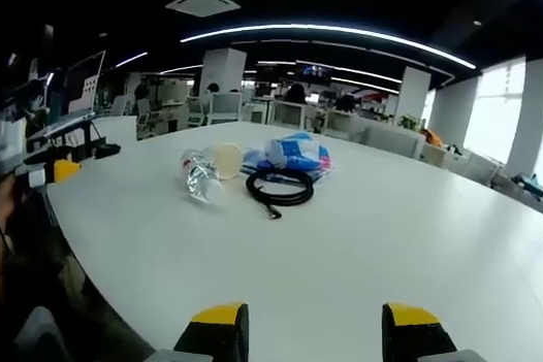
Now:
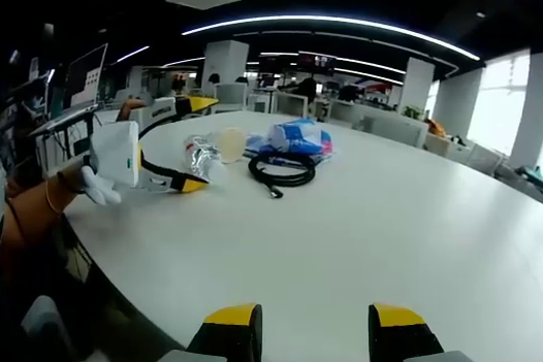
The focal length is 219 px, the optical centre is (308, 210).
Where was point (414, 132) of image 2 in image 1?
[411, 143]
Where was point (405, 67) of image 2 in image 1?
[401, 76]
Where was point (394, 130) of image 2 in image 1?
[391, 141]
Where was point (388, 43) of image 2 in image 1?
[385, 53]
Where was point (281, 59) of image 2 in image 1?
[278, 68]
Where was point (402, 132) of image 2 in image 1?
[398, 143]
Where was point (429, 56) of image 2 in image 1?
[426, 65]
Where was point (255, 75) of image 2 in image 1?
[252, 84]
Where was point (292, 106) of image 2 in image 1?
[289, 115]
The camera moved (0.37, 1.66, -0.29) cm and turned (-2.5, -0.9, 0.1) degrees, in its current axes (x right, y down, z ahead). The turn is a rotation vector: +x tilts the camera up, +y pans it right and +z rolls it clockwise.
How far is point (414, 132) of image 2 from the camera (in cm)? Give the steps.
Match in image 1: (411, 143)
Lens distortion: too large to triangulate
Depth by eye: about 114.1 cm
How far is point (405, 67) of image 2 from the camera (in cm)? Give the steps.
Match in image 1: (401, 76)
Lens distortion: too large to triangulate
Depth by eye: about 429.7 cm
